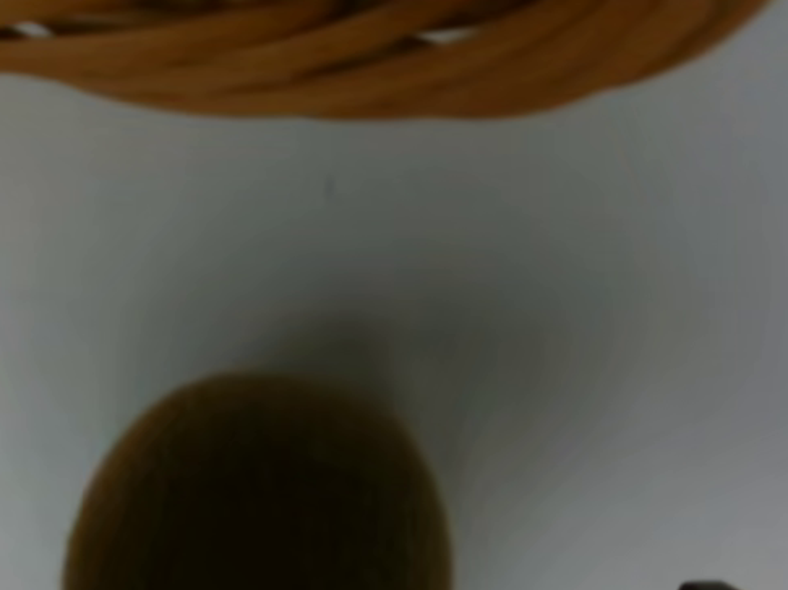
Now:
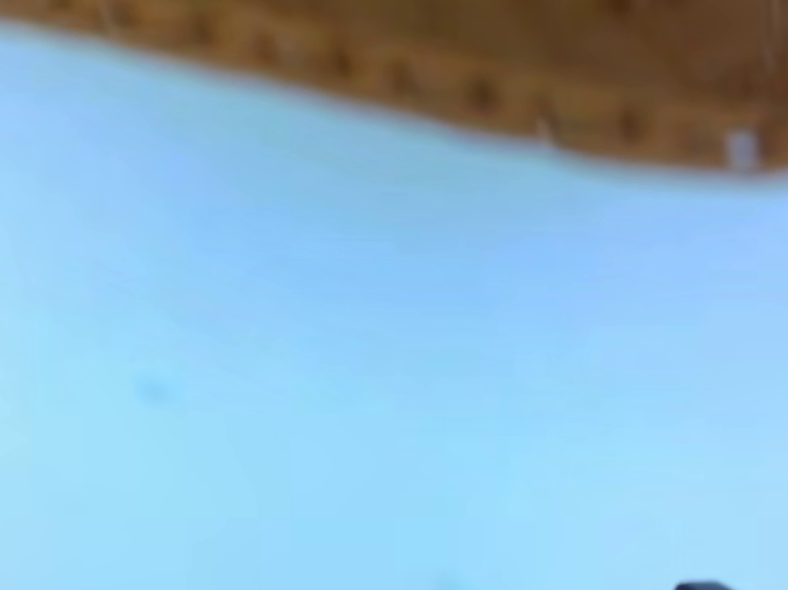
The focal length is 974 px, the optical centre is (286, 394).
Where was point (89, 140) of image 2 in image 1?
out of view
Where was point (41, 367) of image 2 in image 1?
out of view
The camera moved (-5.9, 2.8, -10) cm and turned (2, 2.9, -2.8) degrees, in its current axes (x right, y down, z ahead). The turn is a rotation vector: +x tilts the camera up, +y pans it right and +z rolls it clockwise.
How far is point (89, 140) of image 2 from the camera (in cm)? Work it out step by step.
Same point in image 1: out of view, so can't triangulate
Estimated depth ≈ 24.5 cm
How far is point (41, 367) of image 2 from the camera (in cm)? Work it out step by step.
Same point in image 1: out of view, so can't triangulate
Estimated depth ≈ 26.2 cm
